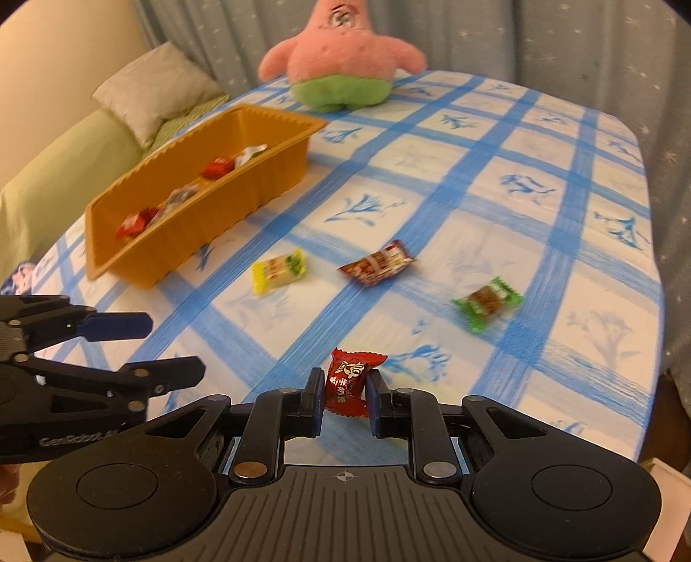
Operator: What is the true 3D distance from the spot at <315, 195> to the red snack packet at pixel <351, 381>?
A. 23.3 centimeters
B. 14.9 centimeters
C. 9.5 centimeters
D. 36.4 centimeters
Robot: A
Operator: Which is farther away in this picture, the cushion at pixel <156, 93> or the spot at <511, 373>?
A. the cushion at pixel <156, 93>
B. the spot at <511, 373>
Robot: A
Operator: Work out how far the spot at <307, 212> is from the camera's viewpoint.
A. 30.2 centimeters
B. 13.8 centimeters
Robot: A
